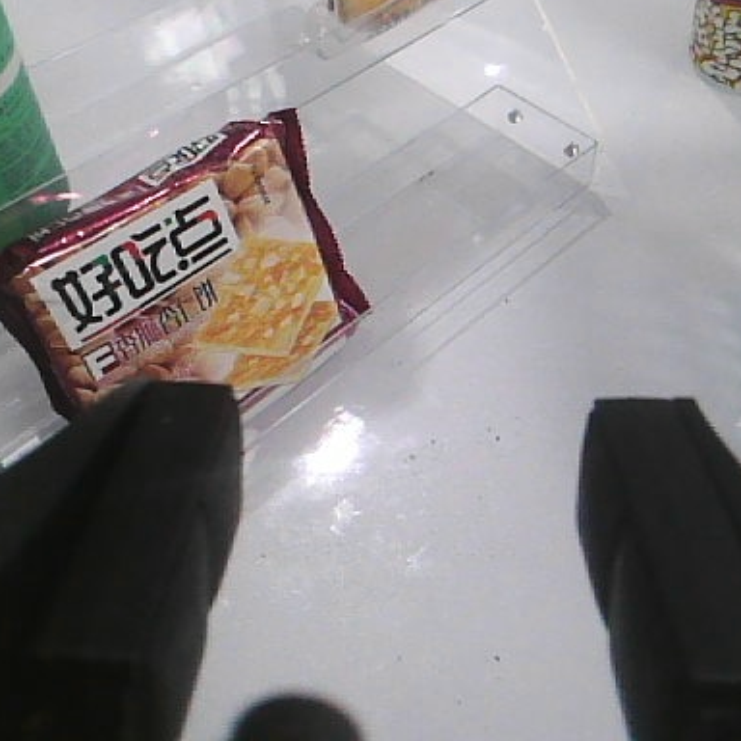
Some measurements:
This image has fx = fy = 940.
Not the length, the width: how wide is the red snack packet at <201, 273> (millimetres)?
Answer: It's about 137 millimetres across.
